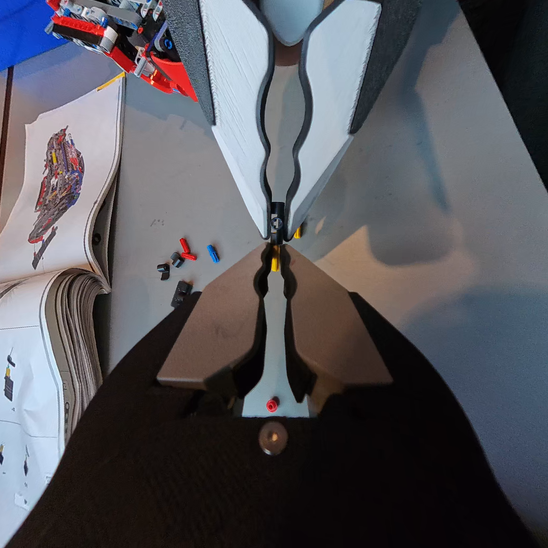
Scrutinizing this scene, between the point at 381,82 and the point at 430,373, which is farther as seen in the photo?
the point at 381,82

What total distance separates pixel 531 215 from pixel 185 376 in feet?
0.617

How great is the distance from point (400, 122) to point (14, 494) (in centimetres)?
48.2

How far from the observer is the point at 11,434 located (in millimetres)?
240

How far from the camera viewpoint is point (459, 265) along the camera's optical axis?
0.464ft

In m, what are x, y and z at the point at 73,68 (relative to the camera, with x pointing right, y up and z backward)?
(-0.288, 0.296, -0.343)

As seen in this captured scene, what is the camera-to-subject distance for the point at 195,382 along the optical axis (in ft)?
0.212

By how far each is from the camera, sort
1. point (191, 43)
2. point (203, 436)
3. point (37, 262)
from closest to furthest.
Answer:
point (203, 436)
point (191, 43)
point (37, 262)

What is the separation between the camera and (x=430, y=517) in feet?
0.134

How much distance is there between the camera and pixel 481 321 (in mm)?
134

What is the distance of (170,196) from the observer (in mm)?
237

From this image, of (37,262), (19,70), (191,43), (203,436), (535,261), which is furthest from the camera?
(19,70)

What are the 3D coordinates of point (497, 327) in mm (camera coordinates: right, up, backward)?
(122, -29, -131)

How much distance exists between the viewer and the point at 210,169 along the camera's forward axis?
22.3 cm

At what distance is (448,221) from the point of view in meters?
0.147

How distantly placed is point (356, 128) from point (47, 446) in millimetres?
321

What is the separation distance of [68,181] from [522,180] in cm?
43.0

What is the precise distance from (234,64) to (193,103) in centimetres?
18.7

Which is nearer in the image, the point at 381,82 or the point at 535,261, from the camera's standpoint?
the point at 381,82

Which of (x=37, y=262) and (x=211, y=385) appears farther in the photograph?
(x=37, y=262)

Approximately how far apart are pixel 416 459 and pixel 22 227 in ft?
1.407

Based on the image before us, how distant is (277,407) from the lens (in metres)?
0.170

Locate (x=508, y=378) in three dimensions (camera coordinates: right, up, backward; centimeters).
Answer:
(12.3, -5.5, -12.7)
